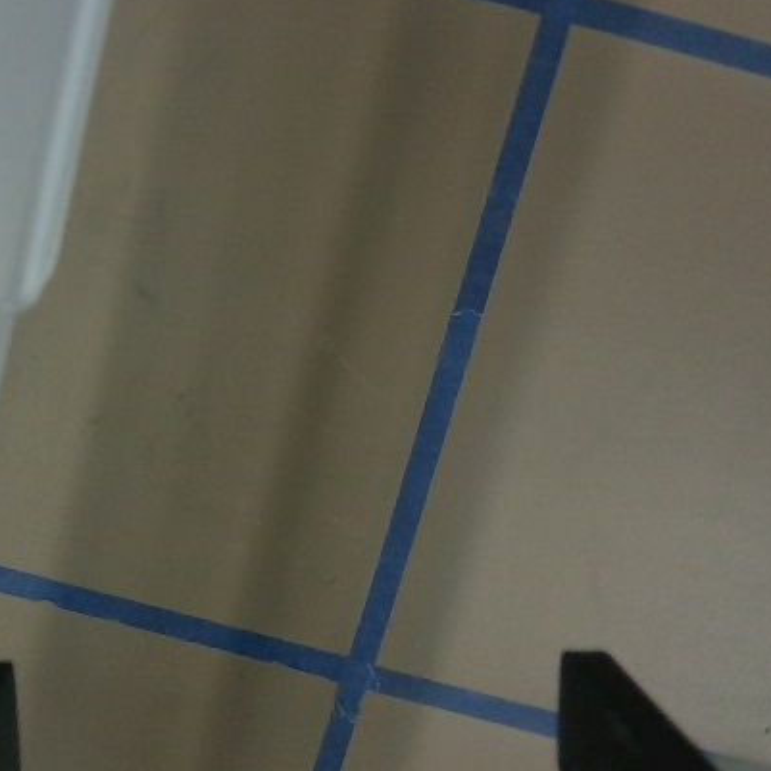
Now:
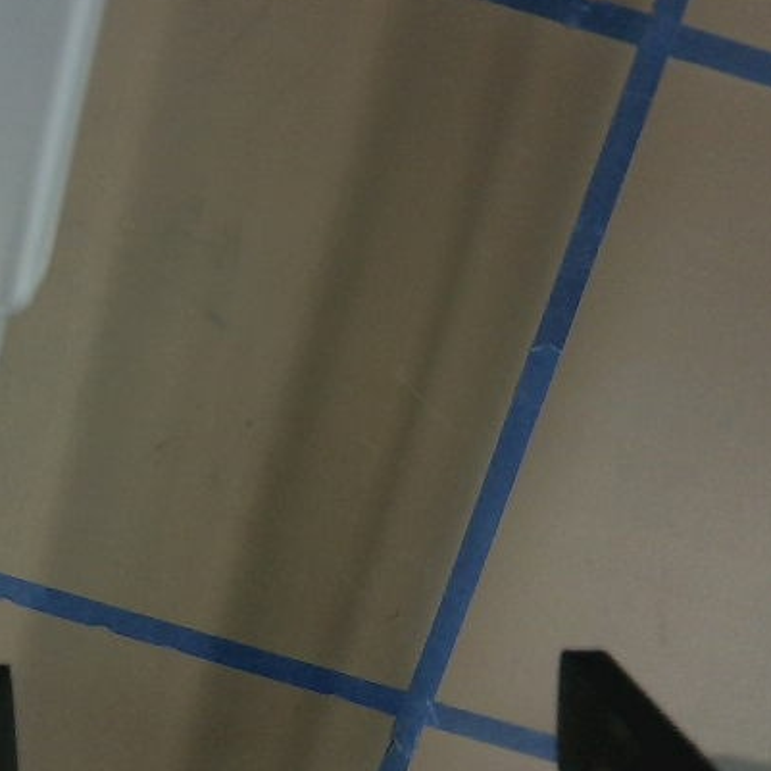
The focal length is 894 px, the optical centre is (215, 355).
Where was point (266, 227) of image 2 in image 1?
[189, 203]
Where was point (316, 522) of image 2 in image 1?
[250, 491]
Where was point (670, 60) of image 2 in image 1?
[572, 27]
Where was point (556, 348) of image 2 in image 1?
[477, 313]
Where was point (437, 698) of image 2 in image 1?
[377, 663]
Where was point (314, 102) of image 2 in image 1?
[230, 80]
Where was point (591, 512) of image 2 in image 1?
[519, 473]
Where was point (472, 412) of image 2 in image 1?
[397, 378]
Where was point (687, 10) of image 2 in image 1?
out of view
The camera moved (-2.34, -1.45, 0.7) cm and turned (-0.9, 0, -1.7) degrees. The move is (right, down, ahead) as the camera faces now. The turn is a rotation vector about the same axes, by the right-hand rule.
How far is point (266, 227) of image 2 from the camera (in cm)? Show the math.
In image 1: (189, 203)
Lens distortion: small
Without the rotation = (189, 203) rotated by (0.9, 0, 1.7) degrees = (194, 188)
Shift in x = 194 − 266 = -72 px
Pixels from centre = 194 − 215 = -21 px
Depth = (focal length × move right − pixels from centre × move ahead) ÷ shift = (894 × (-2.34) − (-21) × 0.7) ÷ (-72) = (-2091.96 − (-14.7)) ÷ (-72) = -2077.26 ÷ (-72) = 28.9 cm
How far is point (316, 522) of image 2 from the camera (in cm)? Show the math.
In image 1: (250, 491)
Lens distortion: small
Without the rotation = (250, 491) rotated by (0.9, 0, 1.7) degrees = (246, 478)
Shift in x = 246 − 316 = -70 px
Pixels from centre = 246 − 215 = 31 px
Depth = (focal length × move right − pixels from centre × move ahead) ÷ shift = (894 × (-2.34) − 31 × 0.7) ÷ (-70) = (-2091.96 − 21.7) ÷ (-70) = -2113.66 ÷ (-70) = 30.2 cm
